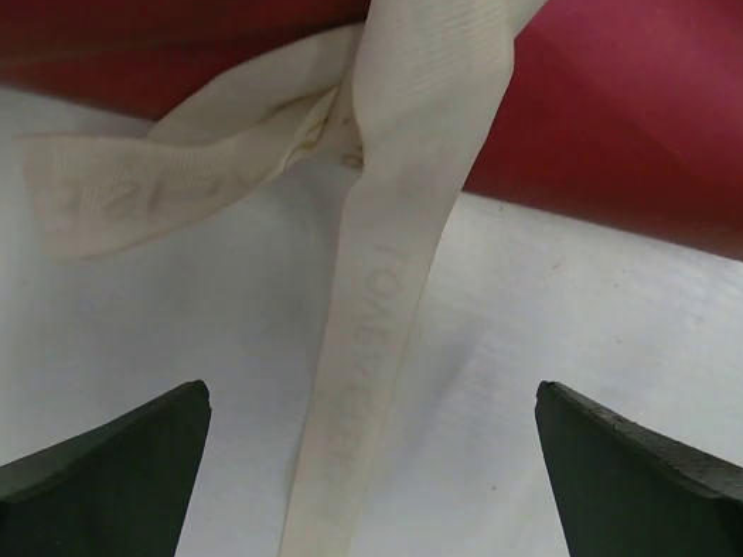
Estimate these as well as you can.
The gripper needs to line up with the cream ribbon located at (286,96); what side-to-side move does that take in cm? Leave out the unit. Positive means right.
-1.6

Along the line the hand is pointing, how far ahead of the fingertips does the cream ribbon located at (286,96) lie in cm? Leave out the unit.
2.1

